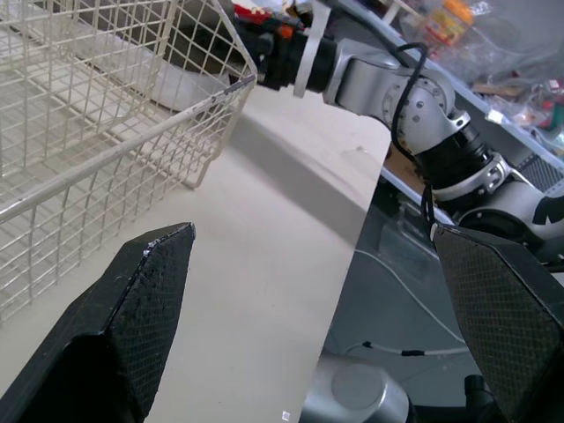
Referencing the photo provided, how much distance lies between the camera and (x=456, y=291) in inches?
3.53

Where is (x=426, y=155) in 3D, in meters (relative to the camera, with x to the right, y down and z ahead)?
(0.131, -0.048, 0.318)

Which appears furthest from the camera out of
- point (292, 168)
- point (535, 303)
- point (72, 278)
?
point (292, 168)

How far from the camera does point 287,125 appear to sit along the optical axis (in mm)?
421

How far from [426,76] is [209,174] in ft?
0.667

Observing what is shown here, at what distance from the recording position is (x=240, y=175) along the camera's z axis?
0.318m

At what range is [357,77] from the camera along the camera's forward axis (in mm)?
311

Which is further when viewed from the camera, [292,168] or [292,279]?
[292,168]

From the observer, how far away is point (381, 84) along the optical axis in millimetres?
307

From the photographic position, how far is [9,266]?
18.0 centimetres

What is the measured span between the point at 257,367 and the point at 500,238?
0.172 meters

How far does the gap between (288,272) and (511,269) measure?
0.212 metres

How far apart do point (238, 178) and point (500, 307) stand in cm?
26.3

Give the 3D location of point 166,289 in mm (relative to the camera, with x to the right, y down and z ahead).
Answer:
(-27, 19, 79)

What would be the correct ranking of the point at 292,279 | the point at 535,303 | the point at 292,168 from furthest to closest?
the point at 292,168 > the point at 292,279 > the point at 535,303

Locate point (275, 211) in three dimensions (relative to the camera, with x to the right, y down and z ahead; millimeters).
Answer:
(-7, 3, 313)

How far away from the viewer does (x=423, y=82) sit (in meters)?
0.293

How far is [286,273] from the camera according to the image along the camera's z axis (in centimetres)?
27.3

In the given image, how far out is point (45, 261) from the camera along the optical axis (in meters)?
0.190

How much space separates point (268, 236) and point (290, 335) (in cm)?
8.3

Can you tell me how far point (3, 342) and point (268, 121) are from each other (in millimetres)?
315

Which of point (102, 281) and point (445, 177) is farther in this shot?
point (445, 177)

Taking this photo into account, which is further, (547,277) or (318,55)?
(318,55)
